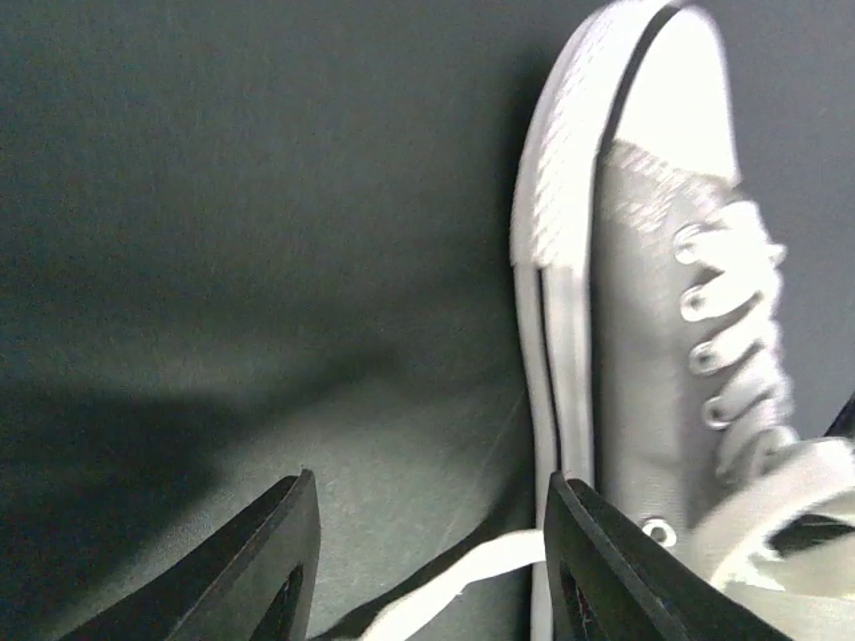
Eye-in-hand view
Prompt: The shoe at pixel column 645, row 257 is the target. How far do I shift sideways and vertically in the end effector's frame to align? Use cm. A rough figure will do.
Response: 5 cm to the right, 3 cm up

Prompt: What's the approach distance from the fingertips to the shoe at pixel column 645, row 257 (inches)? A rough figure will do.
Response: roughly 2 in

